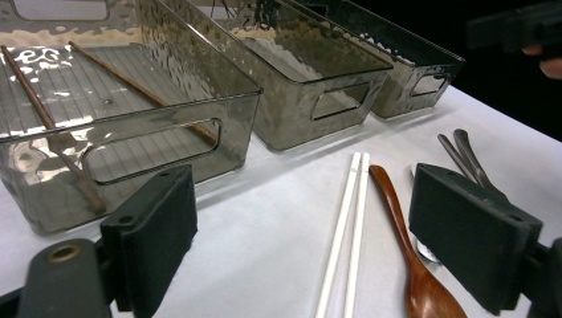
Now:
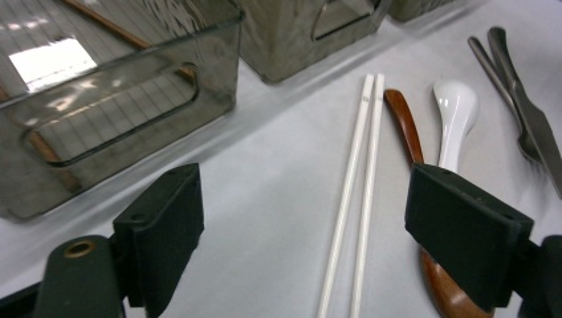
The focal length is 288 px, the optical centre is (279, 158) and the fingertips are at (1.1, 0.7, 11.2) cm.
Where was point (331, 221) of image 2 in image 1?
[322, 266]
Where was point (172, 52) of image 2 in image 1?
[204, 108]
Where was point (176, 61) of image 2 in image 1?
[206, 116]
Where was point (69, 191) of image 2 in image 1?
[95, 213]
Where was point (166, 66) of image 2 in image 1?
[199, 117]
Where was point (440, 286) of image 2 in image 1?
out of view
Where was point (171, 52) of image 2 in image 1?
[203, 108]
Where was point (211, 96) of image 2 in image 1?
[225, 152]
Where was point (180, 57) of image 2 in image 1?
[210, 113]
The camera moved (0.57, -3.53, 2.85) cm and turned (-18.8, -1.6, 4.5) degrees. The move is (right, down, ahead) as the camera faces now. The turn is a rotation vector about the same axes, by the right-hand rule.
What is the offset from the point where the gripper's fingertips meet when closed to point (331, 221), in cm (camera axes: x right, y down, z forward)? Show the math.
Same point in image 1: (322, 266)
Lens distortion: small
Without the rotation = (322, 266) rotated by (18.8, 1.6, -4.5) degrees = (332, 163)
Parallax in y = 163 − 221 = -58 px
Pixels from centre = 163 − 158 = 5 px
Depth = (focal length × move down − pixels from centre × move ahead) / parallax = (288 × (-3.53) − 5 × 2.85) / (-58) = (-1016.64 − 14.25) / (-58) = -1030.89 / (-58) = 17.8 cm
Right of the camera = (x − centre x) × depth / focal length = (331 − 279) × 17.8 / 288 = 3.2 cm
Down from the camera = (y − centre y) × depth / focal length = (221 − 158) × 17.8 / 288 = 3.9 cm
From the fingertips = (right, down, depth) − fingertips = (3.2, 3.9, 17.8) − (1.1, 0.7, 11.2) = (2.1, 3.2, 6.6) cm
Between the fingers? no
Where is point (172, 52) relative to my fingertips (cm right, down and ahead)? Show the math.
Same point in image 1: (204, 108)
Lens distortion: small
Without the rotation = (204, 108) rotated by (18.8, 1.6, -4.5) degrees = (196, 8)
Parallax in y = 8 − 52 = -44 px
Pixels from centre = 8 − 158 = -150 px
Depth = (focal length × move down − pixels from centre × move ahead) / parallax = (288 × (-3.53) − (-150) × 2.85) / (-44) = (-1016.64 − (-427.5)) / (-44) = -589.14 / (-44) = 13.4 cm
Right of the camera = (x − centre x) × depth / focal length = (172 − 279) × 13.4 / 288 = -5.0 cm
Down from the camera = (y − centre y) × depth / focal length = (52 − 158) × 13.4 / 288 = -4.9 cm
From the fingertips = (right, down, depth) − fingertips = (-5.0, -4.9, 13.4) − (1.1, 0.7, 11.2) = (-6.1, -5.6, 2.2) cm
Between the fingers? no
